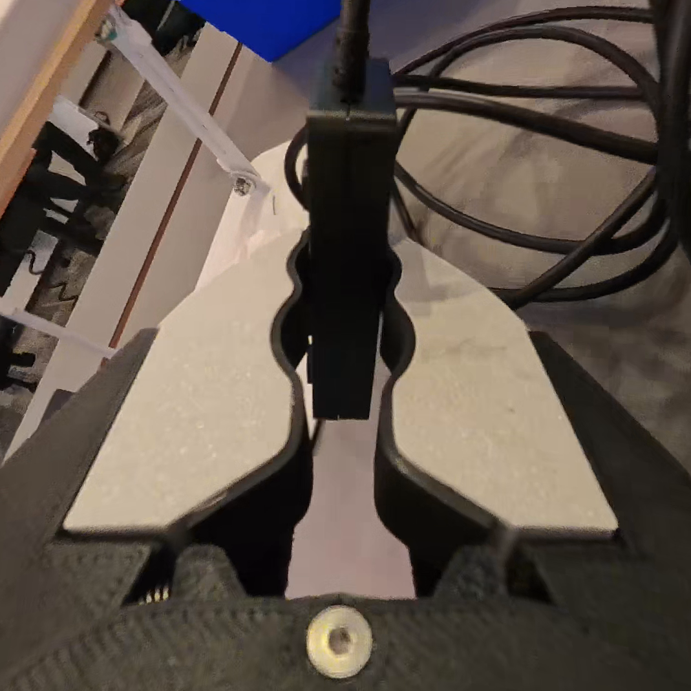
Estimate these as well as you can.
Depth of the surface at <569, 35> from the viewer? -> approx. 19.9 cm
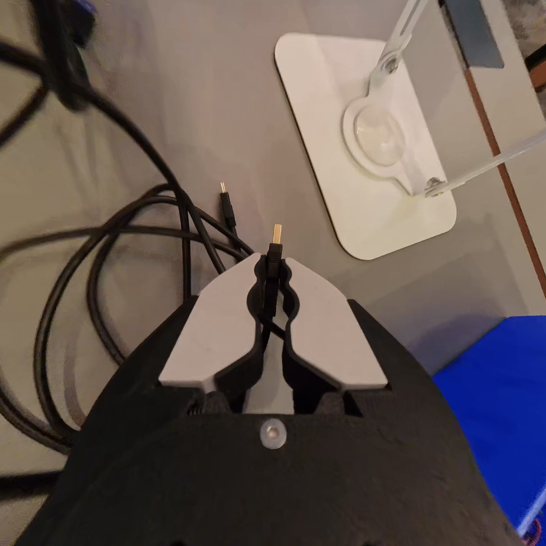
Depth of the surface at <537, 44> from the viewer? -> approx. 221.1 cm
